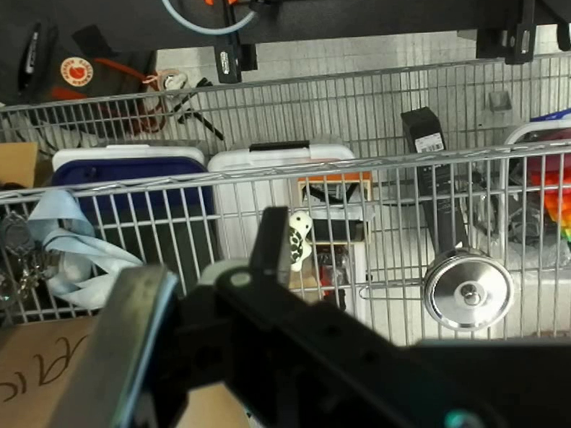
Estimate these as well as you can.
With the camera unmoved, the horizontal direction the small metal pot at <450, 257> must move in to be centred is left.
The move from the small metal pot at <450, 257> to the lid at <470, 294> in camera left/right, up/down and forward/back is 2.4 centimeters to the right, 4.5 centimeters down and 0.8 centimeters forward.
